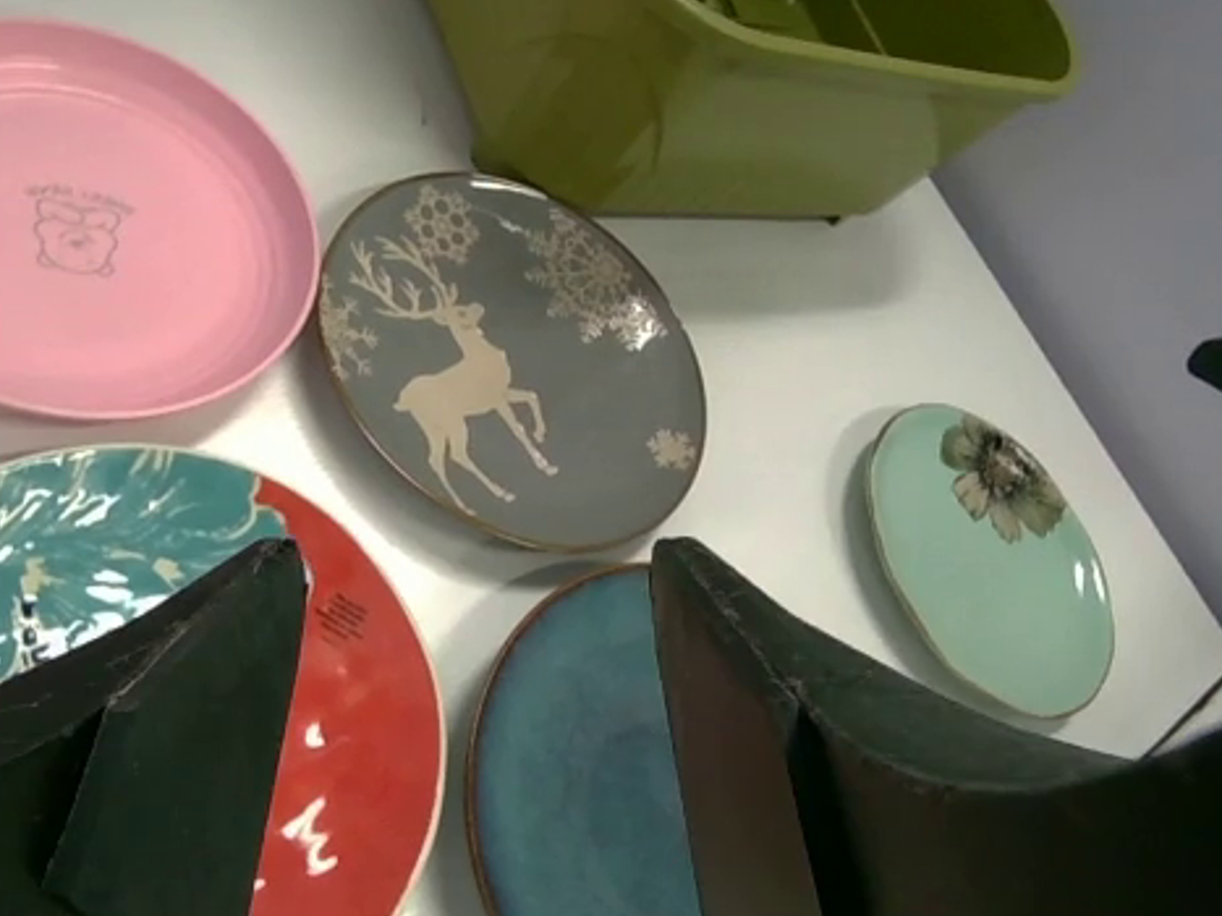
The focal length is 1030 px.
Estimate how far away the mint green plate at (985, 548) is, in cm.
58.6
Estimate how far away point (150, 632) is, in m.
0.105
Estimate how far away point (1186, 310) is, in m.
0.707
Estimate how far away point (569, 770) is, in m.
0.422
